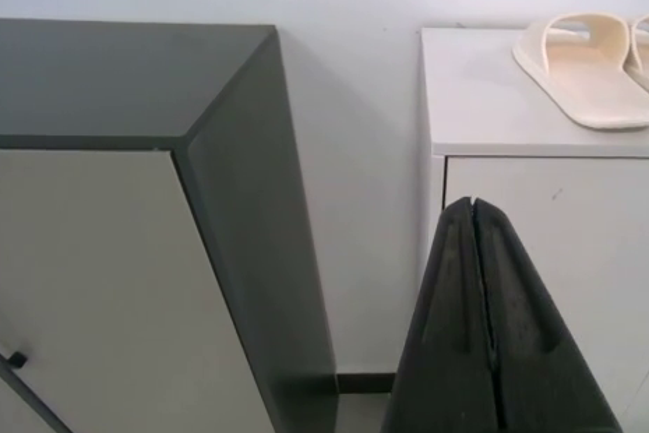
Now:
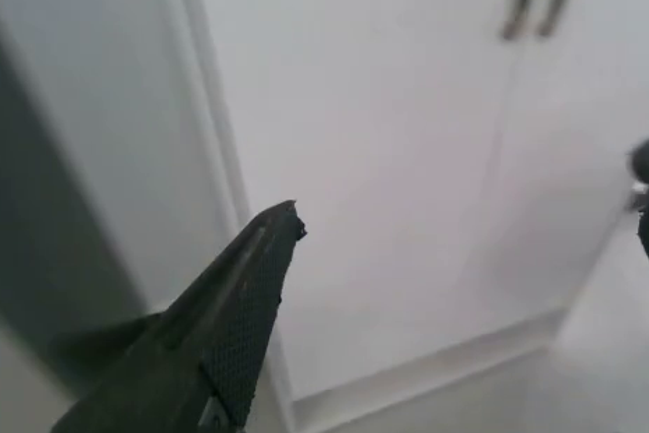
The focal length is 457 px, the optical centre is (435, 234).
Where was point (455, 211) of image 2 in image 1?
[643, 344]
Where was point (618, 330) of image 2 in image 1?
out of view
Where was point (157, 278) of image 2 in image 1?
[353, 307]
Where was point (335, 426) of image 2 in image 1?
out of view
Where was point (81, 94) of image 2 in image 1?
[350, 163]
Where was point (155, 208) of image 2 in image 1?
[371, 254]
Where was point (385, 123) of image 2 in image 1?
[601, 262]
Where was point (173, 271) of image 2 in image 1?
[367, 305]
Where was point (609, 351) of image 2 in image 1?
out of view
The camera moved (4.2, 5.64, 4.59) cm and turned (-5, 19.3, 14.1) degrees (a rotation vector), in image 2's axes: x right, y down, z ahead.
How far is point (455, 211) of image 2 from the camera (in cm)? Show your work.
Same point in image 1: (643, 344)
Lens distortion: small
With the camera's turn undone = (643, 344) rotated by (5, -19.3, -14.1) degrees = (489, 264)
Parallax in y = 264 − 211 = 53 px
Pixels from centre = 264 − 234 = 30 px
Depth = (focal length × move down − pixels from centre × move ahead) ÷ parallax = (457 × 5.64 − 30 × 4.59) ÷ 53 = (2577.48 − 137.7) ÷ 53 = 2439.78 ÷ 53 = 46.0 cm
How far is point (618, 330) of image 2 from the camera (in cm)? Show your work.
Same point in image 1: out of view, so can't triangulate
Depth ≈ 77.0 cm
